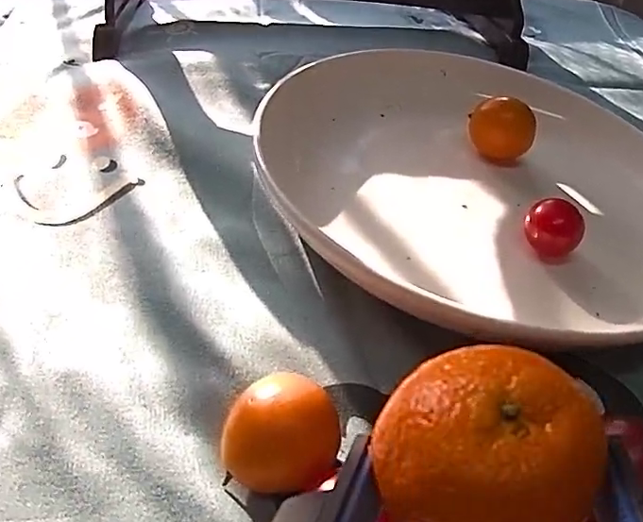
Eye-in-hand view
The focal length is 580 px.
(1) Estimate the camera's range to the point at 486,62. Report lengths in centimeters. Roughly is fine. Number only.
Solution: 38
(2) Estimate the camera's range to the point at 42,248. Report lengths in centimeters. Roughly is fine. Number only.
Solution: 25
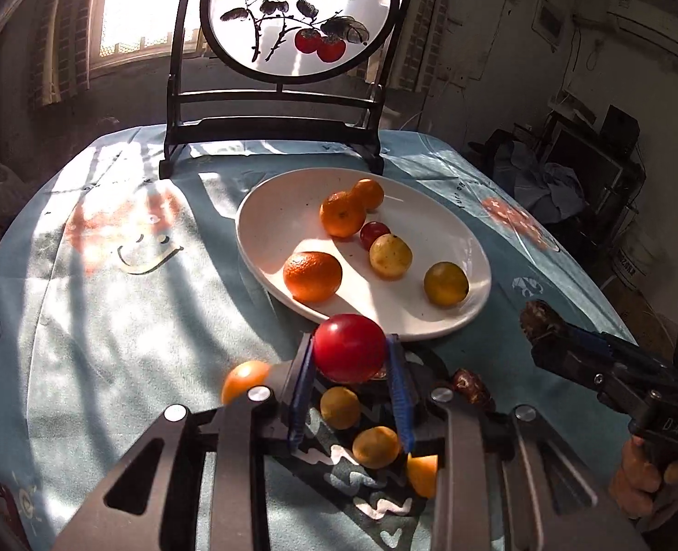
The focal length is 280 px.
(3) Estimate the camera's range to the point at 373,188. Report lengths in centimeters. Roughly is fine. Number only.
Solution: 32
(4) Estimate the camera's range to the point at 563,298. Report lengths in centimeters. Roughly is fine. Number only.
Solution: 28
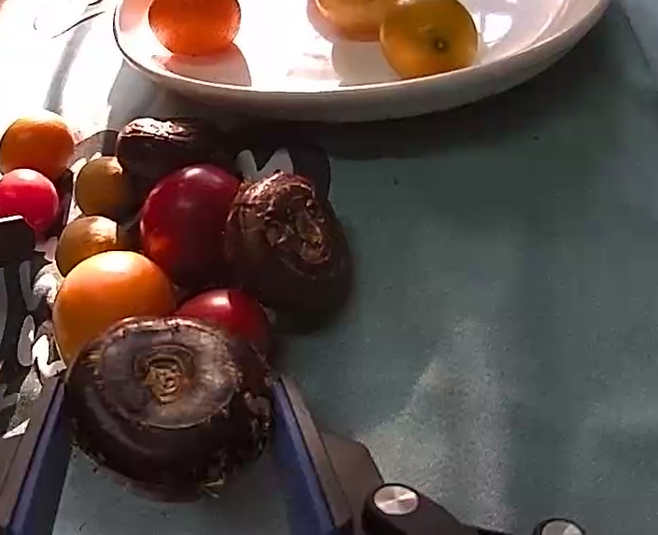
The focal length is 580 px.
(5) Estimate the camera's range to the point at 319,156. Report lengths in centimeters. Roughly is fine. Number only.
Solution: 21
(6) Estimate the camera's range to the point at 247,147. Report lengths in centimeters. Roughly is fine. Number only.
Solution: 23
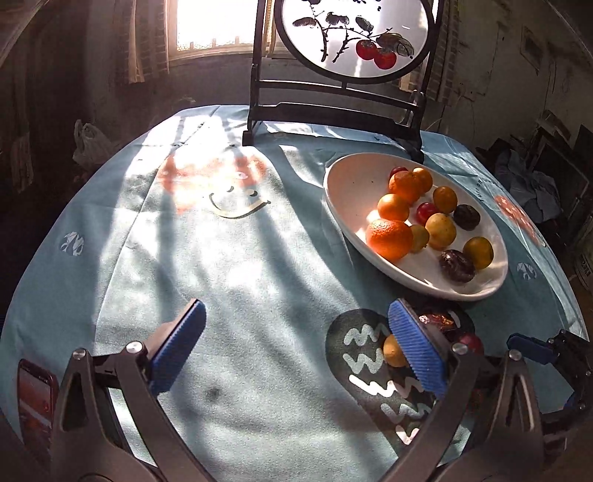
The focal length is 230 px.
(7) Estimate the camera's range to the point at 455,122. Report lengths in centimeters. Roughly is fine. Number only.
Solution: 91
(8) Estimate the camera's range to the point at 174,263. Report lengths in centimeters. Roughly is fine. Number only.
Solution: 18
